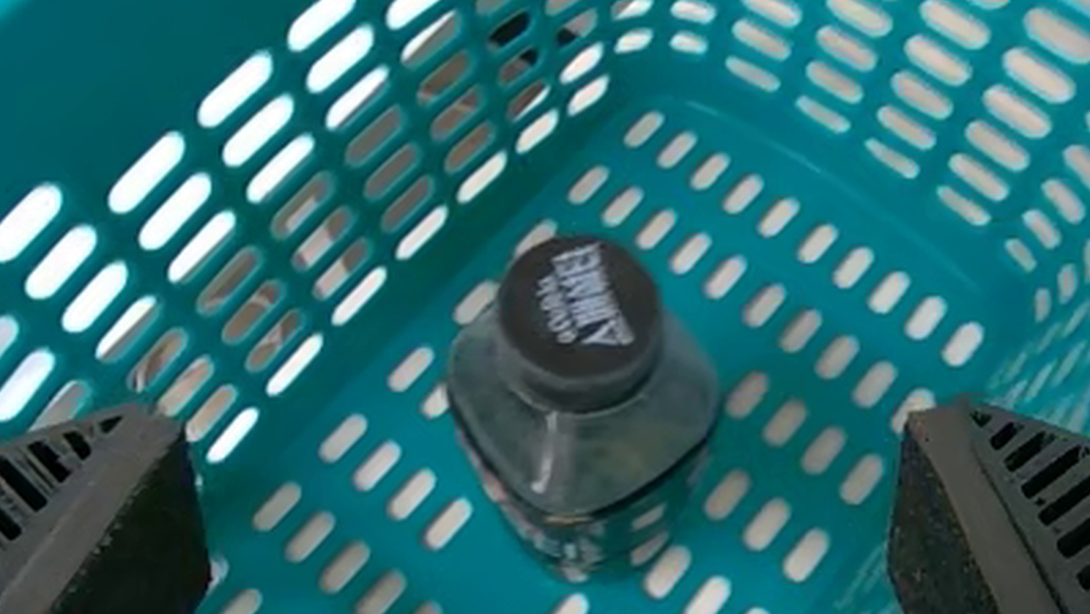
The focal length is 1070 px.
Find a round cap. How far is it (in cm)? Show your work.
Position in the image: (579, 311)
Edge pixels: (579, 237), (579, 409)
Size in pixels = 409 − 237 = 172 px
True size ≈ 4.1 cm
Depth = focal length × true size ÷ size in pixels = 1070 × 4.1 ÷ 172 = 25.5 cm
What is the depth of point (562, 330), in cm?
24.5
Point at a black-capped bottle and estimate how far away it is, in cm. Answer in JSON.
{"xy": [584, 401], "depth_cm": 24.6}
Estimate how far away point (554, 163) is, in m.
0.456
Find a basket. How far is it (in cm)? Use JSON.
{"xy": [951, 94], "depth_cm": 39.0}
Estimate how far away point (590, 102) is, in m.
0.455
